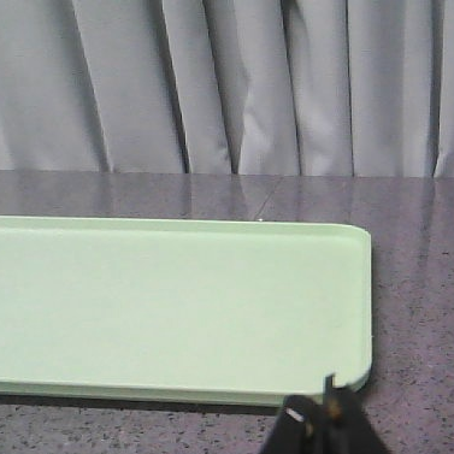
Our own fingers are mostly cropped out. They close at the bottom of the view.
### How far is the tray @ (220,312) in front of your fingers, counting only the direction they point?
25.4 cm

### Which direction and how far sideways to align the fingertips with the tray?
left: 6.2 cm

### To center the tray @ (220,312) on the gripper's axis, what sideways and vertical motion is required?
left: 6.2 cm / down: 8.7 cm

